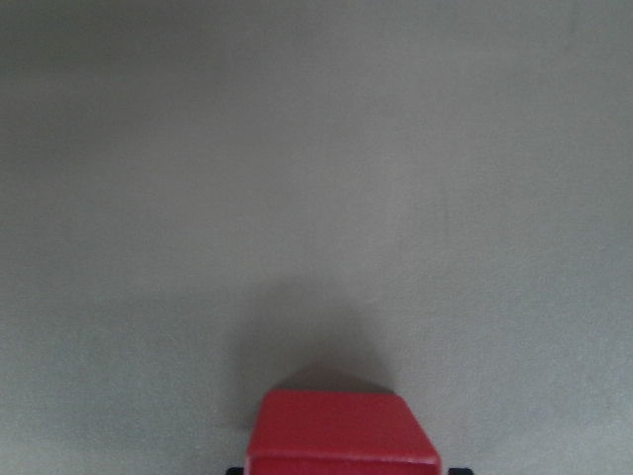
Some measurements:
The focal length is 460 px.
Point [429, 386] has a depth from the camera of 6.5 inches.
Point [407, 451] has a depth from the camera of 4.7 inches.
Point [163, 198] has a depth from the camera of 6.4 inches.
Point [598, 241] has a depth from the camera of 6.6 inches.
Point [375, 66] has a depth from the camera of 6.5 inches.
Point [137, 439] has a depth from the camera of 6.4 inches.
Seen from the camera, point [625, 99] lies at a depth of 6.6 inches.
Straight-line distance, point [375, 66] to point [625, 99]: 3.7 inches.
